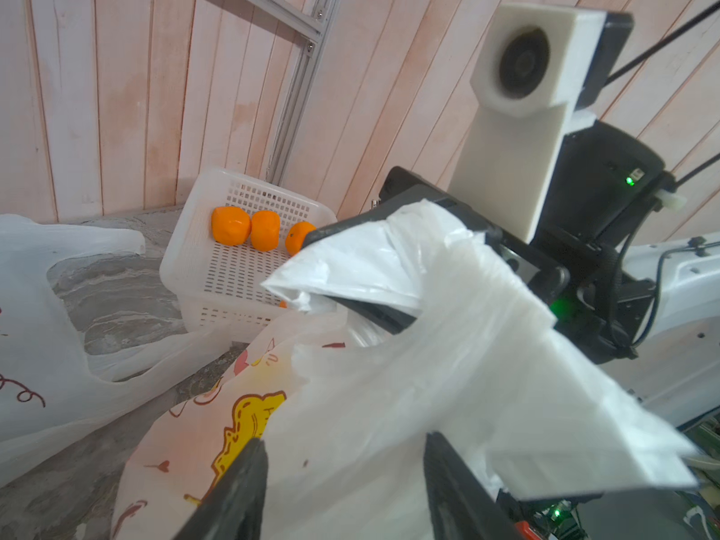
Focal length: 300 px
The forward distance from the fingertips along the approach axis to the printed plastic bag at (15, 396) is 4.9 in.
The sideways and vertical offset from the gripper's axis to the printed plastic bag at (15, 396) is 11.2 in to the left and 4.5 in down.
